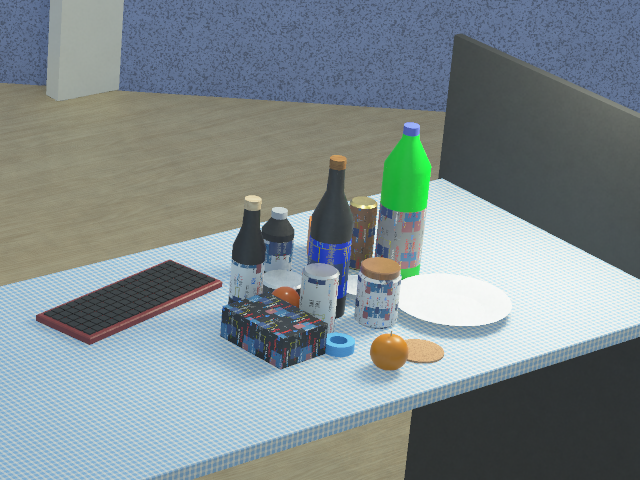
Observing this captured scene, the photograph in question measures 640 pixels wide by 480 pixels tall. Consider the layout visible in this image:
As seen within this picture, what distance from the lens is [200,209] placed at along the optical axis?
688.6cm

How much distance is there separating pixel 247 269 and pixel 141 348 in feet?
0.797

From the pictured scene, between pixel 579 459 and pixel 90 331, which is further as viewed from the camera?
pixel 579 459

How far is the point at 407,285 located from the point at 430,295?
4.7cm

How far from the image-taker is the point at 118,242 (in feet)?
21.752

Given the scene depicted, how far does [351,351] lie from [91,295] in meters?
0.487

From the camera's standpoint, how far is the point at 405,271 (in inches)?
179.74

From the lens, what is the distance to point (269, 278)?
4.483 meters

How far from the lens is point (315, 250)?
4381 mm

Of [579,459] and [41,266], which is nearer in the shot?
[579,459]

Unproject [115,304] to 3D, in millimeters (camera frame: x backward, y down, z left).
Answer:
(-4369, 116, 366)

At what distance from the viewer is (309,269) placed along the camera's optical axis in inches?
170.25

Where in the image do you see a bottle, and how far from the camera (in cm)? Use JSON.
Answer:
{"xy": [333, 229], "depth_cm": 435.3}

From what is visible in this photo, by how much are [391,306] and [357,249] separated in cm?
25.0

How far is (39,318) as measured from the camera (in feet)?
14.135

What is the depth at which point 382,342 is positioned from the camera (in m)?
4.229

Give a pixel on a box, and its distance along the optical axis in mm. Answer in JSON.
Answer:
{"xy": [274, 330], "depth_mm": 4228}

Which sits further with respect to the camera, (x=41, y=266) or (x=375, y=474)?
(x=41, y=266)

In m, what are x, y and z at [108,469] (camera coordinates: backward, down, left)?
(-3.855, 0.363, 0.334)
